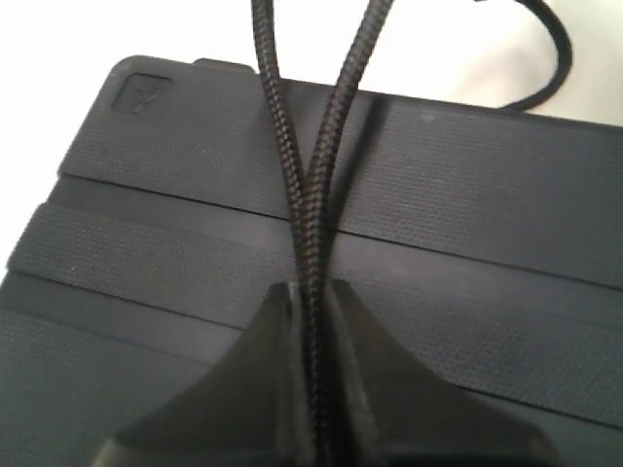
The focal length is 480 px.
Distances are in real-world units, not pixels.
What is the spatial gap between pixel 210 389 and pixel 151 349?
0.066 m

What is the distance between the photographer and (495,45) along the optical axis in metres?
0.237

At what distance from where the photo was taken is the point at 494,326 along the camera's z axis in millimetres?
119

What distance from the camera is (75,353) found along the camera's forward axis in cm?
13.2

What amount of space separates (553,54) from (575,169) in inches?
4.99

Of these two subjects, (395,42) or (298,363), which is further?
(395,42)

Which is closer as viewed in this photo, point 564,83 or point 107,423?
point 107,423

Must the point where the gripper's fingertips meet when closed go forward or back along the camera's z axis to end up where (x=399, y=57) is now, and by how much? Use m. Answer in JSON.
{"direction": "forward", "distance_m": 0.123}

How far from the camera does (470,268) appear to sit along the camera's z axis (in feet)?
0.410

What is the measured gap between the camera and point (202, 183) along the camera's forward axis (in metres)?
0.148

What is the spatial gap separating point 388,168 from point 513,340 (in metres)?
0.055

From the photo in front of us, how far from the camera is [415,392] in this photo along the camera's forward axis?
0.067 metres

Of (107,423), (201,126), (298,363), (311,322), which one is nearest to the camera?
(298,363)

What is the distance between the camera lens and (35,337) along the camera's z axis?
135 mm

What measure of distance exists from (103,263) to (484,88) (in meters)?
0.184

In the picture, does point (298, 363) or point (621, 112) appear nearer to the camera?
point (298, 363)

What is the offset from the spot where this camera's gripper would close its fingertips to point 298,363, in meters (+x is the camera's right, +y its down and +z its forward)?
(-0.004, -0.007, -0.039)

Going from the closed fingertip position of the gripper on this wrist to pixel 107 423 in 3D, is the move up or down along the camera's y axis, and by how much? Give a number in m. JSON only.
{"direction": "down", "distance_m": 0.023}

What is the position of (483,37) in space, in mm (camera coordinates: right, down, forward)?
(86, -86, 239)

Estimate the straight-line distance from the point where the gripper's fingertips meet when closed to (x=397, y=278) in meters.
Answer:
0.026

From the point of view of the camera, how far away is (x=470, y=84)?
9.09 inches

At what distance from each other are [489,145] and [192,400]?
4.24 inches

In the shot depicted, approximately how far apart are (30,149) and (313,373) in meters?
0.216

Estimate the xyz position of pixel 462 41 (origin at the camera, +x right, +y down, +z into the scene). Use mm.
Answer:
(76, -85, 239)

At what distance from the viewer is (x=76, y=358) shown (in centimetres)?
13.1

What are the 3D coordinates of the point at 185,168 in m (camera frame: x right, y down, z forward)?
(-0.039, -0.013, 0.150)

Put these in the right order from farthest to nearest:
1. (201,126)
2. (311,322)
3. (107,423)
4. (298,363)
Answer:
(201,126), (107,423), (311,322), (298,363)
